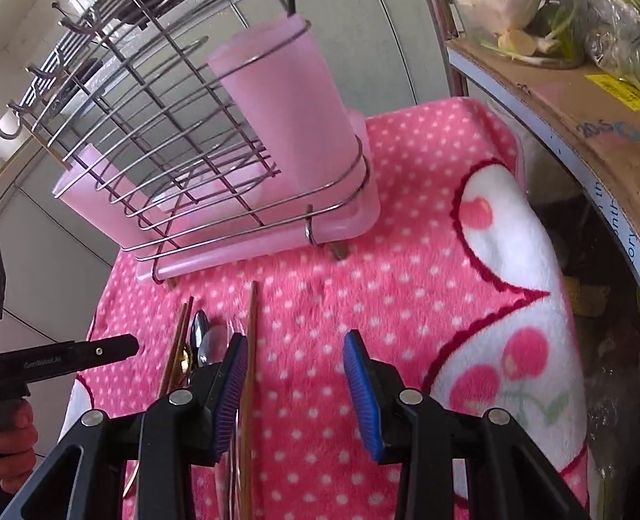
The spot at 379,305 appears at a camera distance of 20.7 centimetres.
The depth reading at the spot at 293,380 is 19.9 centimetres.
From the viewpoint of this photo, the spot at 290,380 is 20.0 centimetres away.
